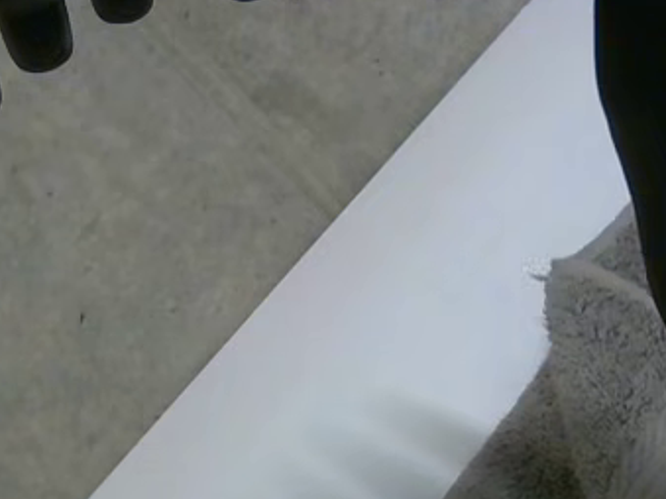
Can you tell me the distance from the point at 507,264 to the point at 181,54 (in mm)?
341

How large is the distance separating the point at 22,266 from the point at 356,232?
0.830 feet

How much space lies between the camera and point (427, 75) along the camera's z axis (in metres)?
0.693

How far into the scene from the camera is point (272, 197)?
2.100ft

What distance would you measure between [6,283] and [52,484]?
0.160 metres

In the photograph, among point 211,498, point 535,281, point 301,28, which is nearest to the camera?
point 535,281

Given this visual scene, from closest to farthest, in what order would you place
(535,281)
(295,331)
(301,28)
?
(535,281)
(295,331)
(301,28)

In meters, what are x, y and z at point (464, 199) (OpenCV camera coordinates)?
(0.080, -0.030, 0.484)

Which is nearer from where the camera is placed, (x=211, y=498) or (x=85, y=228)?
(x=211, y=498)

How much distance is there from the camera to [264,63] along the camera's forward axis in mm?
634

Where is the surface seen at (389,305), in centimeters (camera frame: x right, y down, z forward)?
(3.2, 3.3, 44.8)

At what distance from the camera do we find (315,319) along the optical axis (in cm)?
51.9

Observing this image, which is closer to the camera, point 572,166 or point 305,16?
point 572,166

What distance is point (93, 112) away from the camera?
1.905 ft

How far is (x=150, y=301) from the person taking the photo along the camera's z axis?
602 mm

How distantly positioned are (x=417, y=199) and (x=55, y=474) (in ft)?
1.135

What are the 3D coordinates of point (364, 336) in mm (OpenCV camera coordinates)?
(17, 50, 443)

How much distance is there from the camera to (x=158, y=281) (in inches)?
23.78

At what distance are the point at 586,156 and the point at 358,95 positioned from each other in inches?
11.48

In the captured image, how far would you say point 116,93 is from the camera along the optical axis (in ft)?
1.926

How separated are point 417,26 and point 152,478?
17.21 inches

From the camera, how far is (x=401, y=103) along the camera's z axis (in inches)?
26.95
